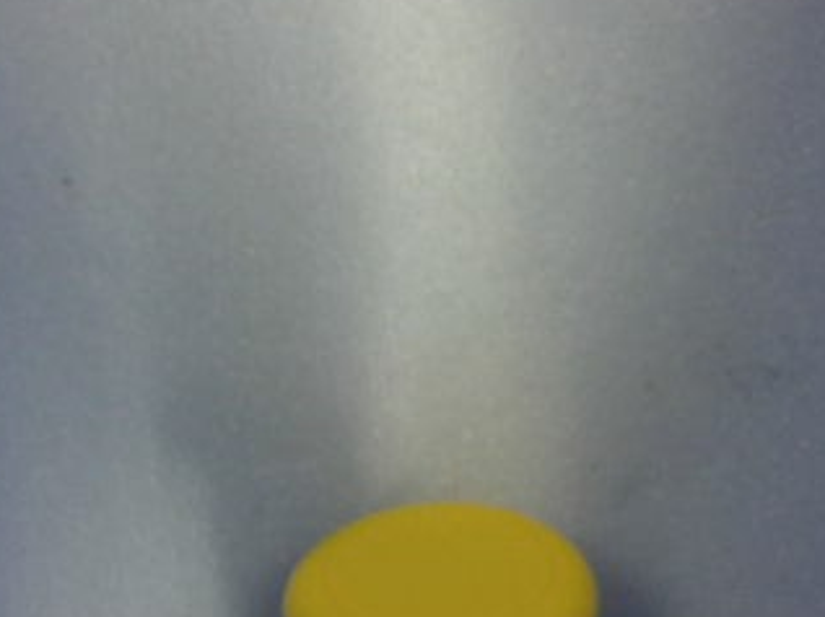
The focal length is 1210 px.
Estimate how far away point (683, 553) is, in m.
0.167
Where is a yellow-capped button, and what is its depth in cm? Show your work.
Position in the image: (439, 602)
Opposite edges: (284, 606), (595, 606)
Apparent size = 595 - 284 = 311 px
Physical size ~ 3.9 cm
Distance from the camera = focal length * physical size / apparent size = 1210 * 3.9 / 311 = 15.2 cm
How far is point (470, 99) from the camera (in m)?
0.150
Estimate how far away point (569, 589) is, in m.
0.150
